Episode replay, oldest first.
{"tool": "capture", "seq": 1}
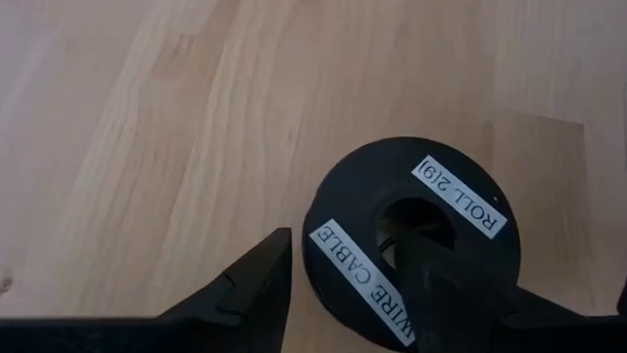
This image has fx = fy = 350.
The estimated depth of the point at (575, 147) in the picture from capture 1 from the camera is 160 millimetres.
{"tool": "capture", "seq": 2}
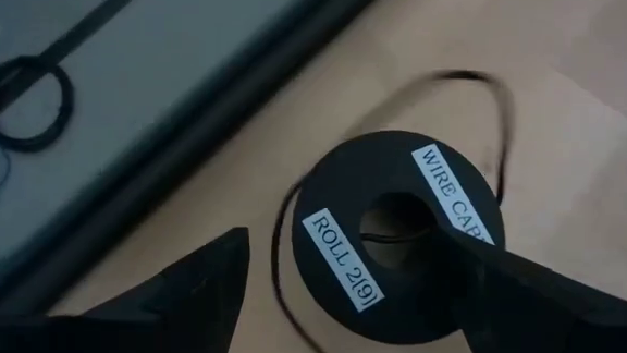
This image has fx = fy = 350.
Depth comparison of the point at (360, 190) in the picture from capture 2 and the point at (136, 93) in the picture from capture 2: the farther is the point at (136, 93) in the picture from capture 2.
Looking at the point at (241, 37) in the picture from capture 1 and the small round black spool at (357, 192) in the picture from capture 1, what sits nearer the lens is the small round black spool at (357, 192) in the picture from capture 1.
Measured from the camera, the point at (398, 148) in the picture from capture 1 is 122 millimetres away.
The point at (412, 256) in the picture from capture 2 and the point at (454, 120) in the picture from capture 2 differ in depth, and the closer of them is the point at (412, 256) in the picture from capture 2.
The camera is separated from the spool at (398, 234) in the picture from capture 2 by 122 millimetres.
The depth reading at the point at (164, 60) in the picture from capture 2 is 165 millimetres.
